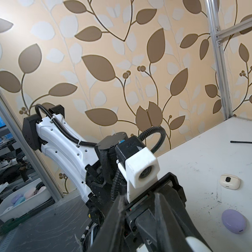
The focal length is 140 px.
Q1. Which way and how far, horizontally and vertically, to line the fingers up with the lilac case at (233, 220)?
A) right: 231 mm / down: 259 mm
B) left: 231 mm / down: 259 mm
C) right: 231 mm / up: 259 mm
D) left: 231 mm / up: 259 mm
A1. A

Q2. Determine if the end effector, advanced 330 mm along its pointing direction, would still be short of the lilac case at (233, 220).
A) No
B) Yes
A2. A

